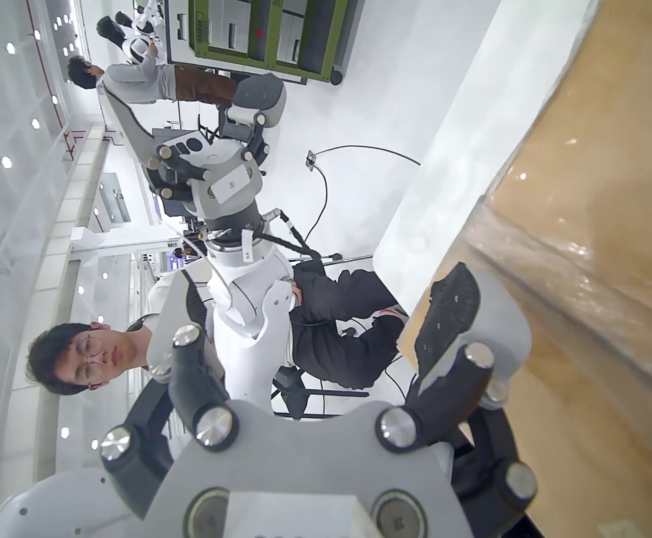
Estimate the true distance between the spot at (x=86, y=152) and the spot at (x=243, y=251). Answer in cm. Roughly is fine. Straight line: 684 cm.
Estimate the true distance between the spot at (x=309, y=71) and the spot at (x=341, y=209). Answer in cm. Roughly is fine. Straight line: 78 cm.
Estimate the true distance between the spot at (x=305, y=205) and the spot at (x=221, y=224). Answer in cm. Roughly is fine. Straight line: 181 cm.
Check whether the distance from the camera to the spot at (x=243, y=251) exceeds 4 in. Yes
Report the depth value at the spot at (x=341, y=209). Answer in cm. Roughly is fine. Close to 159 cm.
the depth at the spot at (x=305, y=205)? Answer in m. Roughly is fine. 2.00 m.
